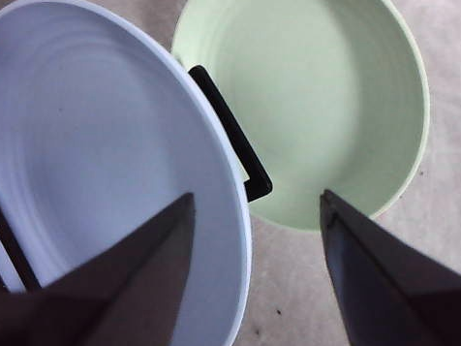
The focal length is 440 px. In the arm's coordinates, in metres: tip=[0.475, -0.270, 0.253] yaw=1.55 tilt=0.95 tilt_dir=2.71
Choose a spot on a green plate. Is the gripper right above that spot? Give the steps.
Green plate: at (319, 78)
Where the gripper would land: (100, 297)
Gap right in the image ≈ 0.105 m
Gap up in the image ≈ 0.137 m
Image right, in the arm's axes = (cos(yaw), sin(yaw)) = (cos(1.55), sin(1.55)) = (0.021, 1.000)
Image up, in the arm's axes = (-sin(yaw), cos(yaw)) = (-1.000, 0.021)
Move = gap right × image right + gap up × image up = 0.105 × (0.021, 1.000) + 0.137 × (-1.000, 0.021) = (-0.135, 0.108) m
Target = tip + move = (0.475, -0.270) + (-0.135, 0.108) = (0.340, -0.162) m
Length of the move = √((-0.135)² + 0.108²) = 0.173 m
Lined up (within 0.02 m)? 0.173 ≥ 0.02, so no
